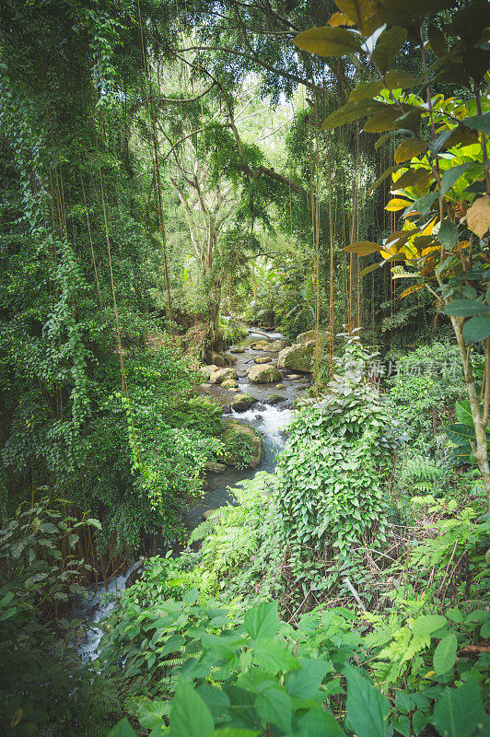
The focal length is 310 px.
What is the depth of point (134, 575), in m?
3.56
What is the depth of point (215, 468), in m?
5.54
